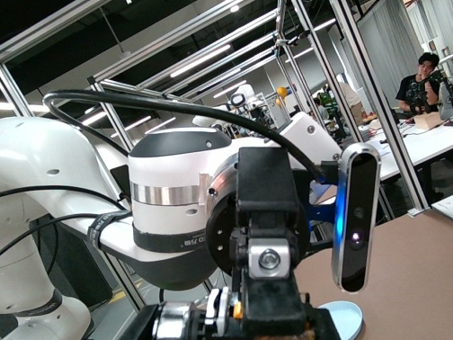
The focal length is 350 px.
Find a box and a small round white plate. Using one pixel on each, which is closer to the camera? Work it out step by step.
Box: at (428, 120), depth ≈ 245.8 cm
Small round white plate: at (346, 314), depth ≈ 90.5 cm
Compare the depths: 90.5 < 245.8
Closer to the camera: small round white plate
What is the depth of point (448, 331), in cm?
71.5
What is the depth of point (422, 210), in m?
1.286
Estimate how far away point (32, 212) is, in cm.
56.5
